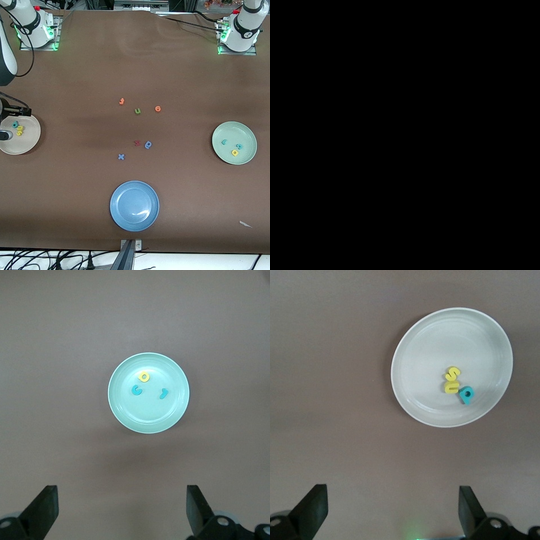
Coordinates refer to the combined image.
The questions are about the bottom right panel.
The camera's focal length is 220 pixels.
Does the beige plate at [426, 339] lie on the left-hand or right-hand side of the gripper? Horizontally, the beige plate at [426, 339] is offset from the gripper to the right.
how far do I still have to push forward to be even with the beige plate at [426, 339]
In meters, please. Along the tool axis, the beige plate at [426, 339] sits beyond the tool tip by 0.203 metres.
